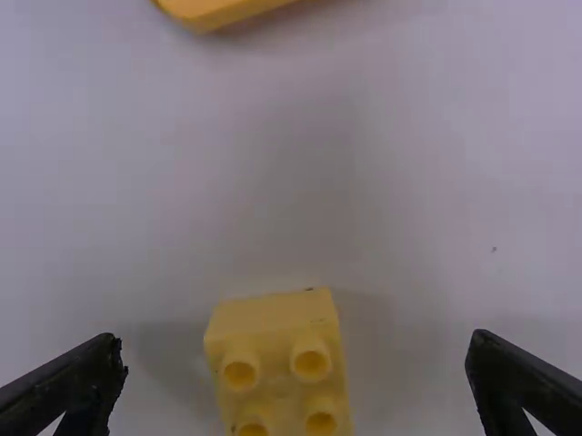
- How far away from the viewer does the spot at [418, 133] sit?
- 90 millimetres.
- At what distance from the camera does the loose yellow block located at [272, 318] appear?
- 85 millimetres.
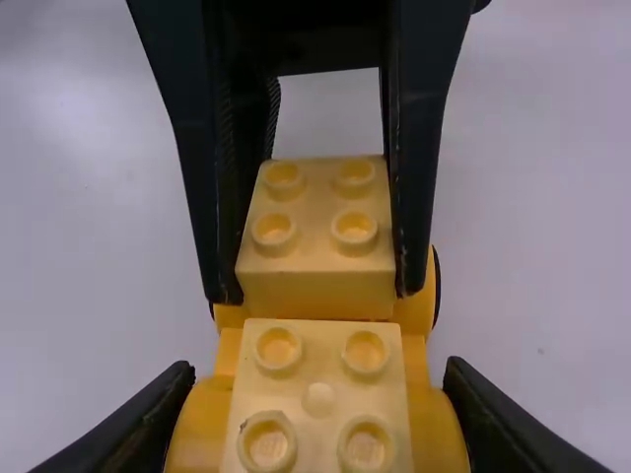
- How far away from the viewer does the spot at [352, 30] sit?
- 108 millimetres.
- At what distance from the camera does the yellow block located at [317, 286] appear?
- 74 millimetres.
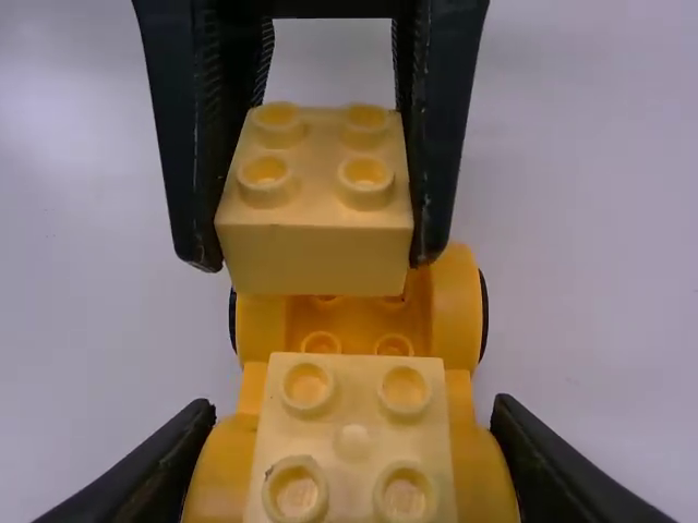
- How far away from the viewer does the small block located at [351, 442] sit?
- 67 millimetres.
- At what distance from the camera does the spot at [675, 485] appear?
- 100 millimetres.
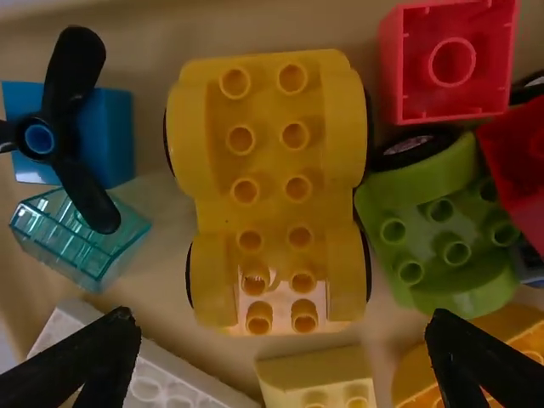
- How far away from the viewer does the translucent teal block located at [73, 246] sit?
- 107 millimetres.
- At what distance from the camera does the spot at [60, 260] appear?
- 105 millimetres.
